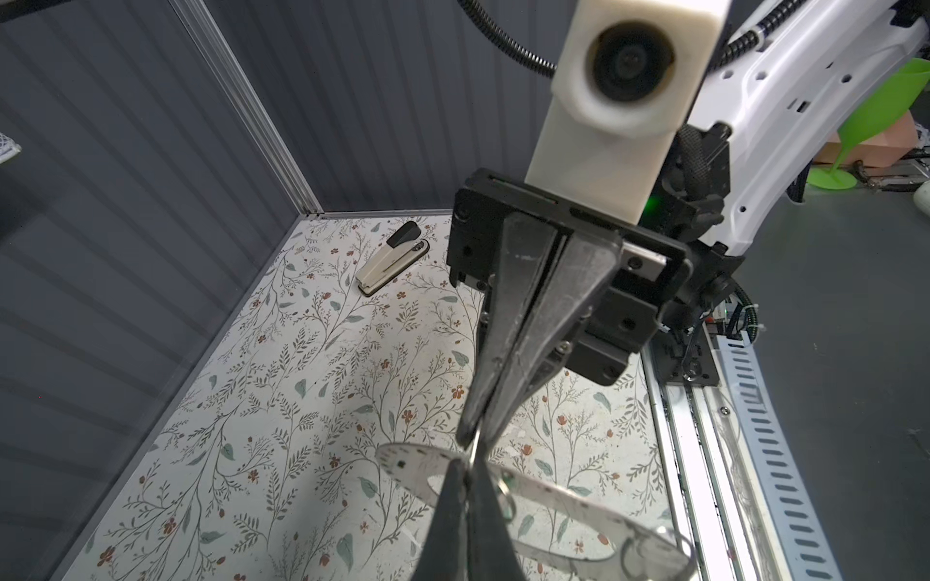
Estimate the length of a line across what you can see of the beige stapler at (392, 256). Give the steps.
True size ~ 14.5 cm
Edges: (357, 285), (420, 234)
Size in pixels = sqrt((420 - 357)**2 + (285 - 234)**2) = 81 px
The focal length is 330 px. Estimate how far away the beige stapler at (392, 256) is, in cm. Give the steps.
Distance = focal length * true size / size in pixels = 330 * 14.5 / 81 = 59.1 cm
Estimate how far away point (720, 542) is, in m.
0.323
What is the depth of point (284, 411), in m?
0.486
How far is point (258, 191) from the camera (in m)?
0.716
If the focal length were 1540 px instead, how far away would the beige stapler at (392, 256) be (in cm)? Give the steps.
Distance = focal length * true size / size in pixels = 1540 * 14.5 / 81 = 275.7 cm
